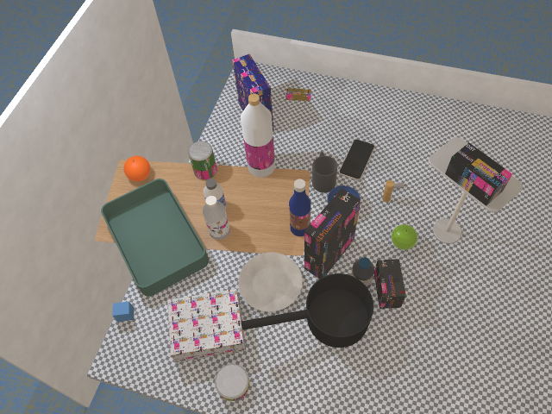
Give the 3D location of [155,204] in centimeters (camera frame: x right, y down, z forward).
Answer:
(-36.9, -0.7, 163.6)

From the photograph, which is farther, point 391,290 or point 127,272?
point 127,272

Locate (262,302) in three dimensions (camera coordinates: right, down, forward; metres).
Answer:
(-0.036, 0.259, 1.448)

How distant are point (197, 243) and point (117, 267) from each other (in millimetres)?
665

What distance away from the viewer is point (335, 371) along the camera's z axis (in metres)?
1.35

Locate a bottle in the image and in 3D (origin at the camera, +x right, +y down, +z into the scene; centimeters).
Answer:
(363,271), at (22.7, 16.6, 138.1)

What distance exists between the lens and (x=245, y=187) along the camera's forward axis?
5.439ft

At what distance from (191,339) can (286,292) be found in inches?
11.32

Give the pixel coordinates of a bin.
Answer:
[154,236]

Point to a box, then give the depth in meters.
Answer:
(330, 234), 1.308 meters

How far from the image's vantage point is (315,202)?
1.62m

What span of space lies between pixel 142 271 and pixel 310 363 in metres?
0.54

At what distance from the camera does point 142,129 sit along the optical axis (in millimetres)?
2018

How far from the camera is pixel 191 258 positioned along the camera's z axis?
1534 millimetres

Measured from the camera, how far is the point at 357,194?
158.4cm

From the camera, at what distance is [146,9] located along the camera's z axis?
1840mm

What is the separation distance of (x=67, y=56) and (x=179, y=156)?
0.97m

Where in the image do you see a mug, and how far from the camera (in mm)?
[324, 168], 1649 mm

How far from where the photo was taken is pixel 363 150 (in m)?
1.70

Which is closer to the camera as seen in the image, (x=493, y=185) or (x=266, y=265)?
(x=493, y=185)

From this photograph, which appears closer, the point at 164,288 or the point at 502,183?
the point at 502,183
